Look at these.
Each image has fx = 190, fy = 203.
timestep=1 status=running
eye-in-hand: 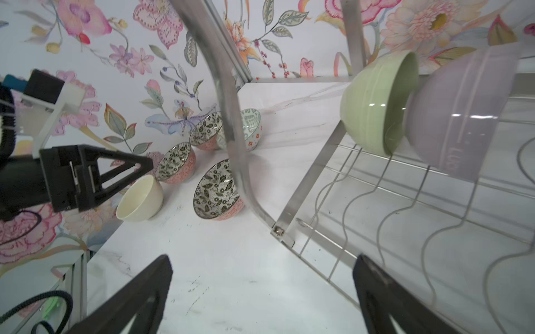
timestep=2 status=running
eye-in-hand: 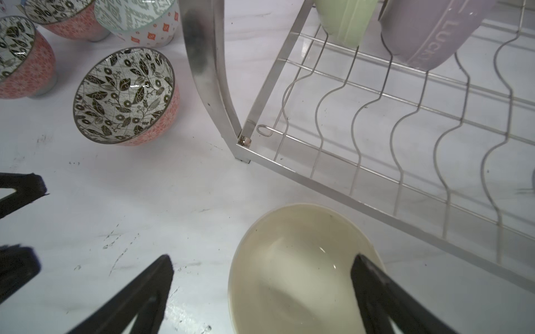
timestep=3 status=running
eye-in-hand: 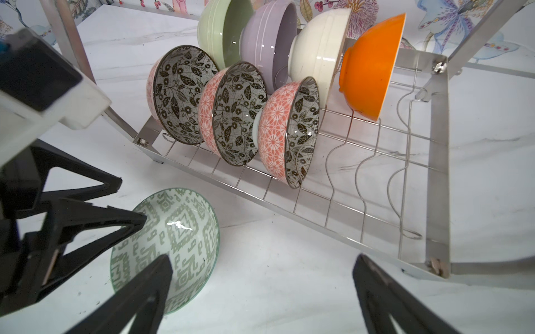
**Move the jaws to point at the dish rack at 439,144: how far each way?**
217mm to the right, then 0mm up

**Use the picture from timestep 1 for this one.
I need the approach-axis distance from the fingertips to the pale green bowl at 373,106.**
About 133mm

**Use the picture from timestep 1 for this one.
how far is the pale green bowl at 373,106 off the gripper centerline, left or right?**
121mm to the right

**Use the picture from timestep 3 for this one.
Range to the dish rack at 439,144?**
About 224mm

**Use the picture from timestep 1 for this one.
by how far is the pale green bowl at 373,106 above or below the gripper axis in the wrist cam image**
45mm up

